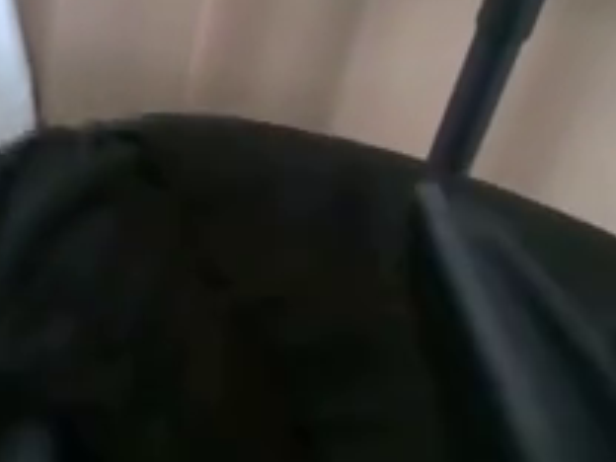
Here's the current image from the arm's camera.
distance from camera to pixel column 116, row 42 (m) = 0.63
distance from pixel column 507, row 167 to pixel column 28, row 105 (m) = 0.33
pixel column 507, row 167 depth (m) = 0.69
